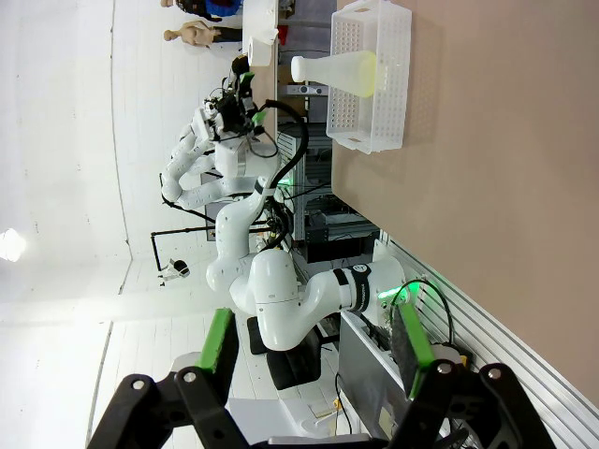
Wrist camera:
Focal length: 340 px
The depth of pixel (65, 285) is 3.79 m.
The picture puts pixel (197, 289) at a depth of 4.03 m.
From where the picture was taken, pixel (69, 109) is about 3.66 m away.
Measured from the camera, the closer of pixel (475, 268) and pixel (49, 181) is pixel (475, 268).
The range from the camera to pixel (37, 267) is 4.06 m.
